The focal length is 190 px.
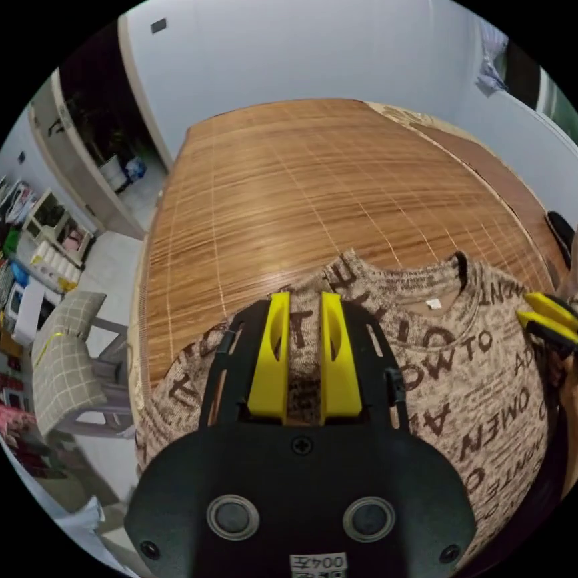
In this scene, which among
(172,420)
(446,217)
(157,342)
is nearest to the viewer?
(172,420)

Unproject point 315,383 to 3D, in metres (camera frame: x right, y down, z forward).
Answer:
(0.024, 0.089, 0.163)

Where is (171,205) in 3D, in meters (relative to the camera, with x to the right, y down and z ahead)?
(-0.233, -0.165, 0.313)

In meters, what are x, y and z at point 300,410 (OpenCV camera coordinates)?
(0.009, 0.112, 0.152)

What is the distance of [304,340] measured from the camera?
181 millimetres

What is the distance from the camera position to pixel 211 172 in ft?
1.16

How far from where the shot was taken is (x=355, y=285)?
0.18 meters

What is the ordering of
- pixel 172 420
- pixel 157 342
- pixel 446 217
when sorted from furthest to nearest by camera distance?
pixel 446 217 > pixel 157 342 > pixel 172 420

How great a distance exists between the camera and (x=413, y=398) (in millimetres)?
143

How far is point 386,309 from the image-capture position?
0.18 metres

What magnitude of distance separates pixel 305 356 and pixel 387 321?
3.73 inches

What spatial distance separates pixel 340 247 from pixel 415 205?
18.4 cm

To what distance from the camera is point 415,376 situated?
0.15m

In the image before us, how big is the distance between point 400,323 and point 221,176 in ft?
1.34

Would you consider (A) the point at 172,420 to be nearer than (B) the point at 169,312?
Yes

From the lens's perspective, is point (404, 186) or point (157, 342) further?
point (404, 186)

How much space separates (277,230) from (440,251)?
242mm

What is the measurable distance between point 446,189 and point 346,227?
0.30 metres

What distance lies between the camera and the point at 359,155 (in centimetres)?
35.0

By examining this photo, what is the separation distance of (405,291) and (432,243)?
113mm

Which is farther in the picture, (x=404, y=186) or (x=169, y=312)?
(x=404, y=186)

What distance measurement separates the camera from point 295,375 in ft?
0.55

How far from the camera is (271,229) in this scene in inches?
9.99
